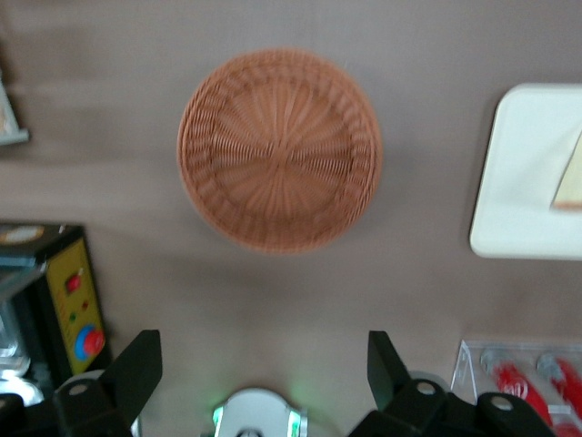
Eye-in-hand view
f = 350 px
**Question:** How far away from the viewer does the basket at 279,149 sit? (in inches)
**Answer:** 21.2 inches

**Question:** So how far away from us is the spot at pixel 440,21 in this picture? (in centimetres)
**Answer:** 47.6 centimetres

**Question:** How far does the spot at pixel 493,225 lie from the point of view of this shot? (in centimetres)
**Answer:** 57.7 centimetres

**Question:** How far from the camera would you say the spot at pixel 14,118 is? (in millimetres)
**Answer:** 538 millimetres

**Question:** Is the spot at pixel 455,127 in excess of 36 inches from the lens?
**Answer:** No

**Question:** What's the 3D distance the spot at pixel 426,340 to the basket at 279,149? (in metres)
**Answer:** 0.453 metres

